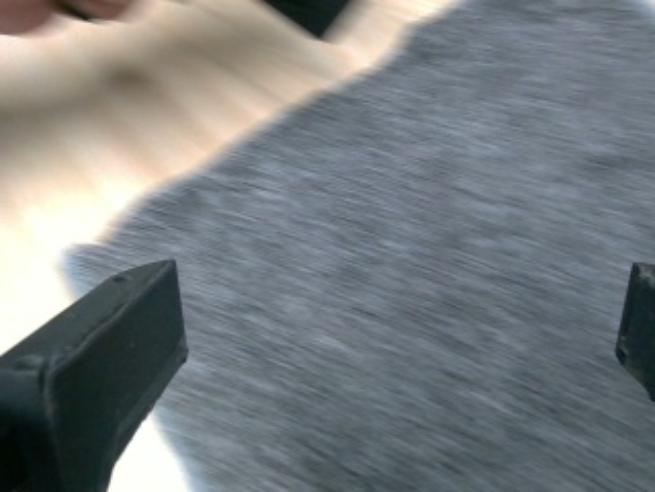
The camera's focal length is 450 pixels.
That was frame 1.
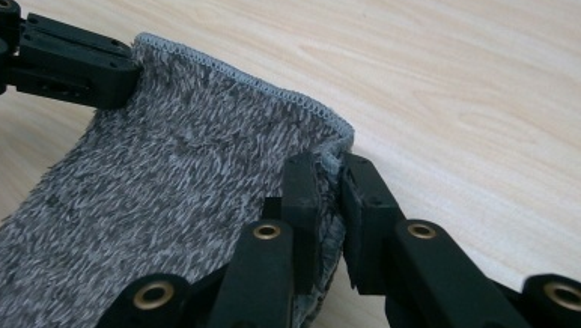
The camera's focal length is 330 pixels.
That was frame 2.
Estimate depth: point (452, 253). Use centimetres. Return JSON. {"value_cm": 6.1}
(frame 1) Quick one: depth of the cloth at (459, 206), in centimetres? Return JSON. {"value_cm": 18.0}
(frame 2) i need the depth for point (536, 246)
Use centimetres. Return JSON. {"value_cm": 13.7}
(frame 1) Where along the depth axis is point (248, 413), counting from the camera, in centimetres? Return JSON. {"value_cm": 15.3}
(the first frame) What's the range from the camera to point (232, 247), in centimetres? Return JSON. {"value_cm": 19.2}
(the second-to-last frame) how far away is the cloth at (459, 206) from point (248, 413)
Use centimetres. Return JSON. {"value_cm": 11.2}
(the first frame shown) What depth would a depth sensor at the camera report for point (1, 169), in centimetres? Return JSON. {"value_cm": 25.3}
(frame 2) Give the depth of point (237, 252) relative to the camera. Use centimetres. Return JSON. {"value_cm": 6.3}
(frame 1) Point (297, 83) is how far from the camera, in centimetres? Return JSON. {"value_cm": 24.4}
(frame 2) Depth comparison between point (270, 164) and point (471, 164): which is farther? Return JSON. {"value": "point (471, 164)"}
